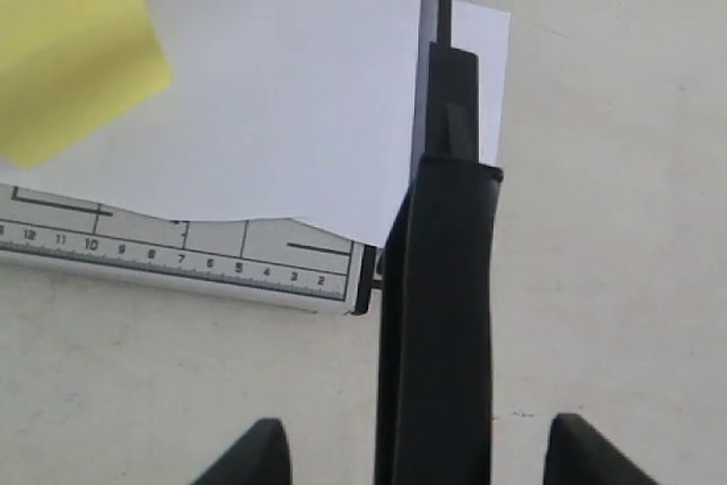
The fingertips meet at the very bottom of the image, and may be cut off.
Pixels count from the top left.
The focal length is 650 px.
Using the gripper's own axes, the move from the fingertips to the paper seen at 81,58 is ninety-eight millimetres to the left, sixty-nine millimetres up and one hundred three millimetres forward.
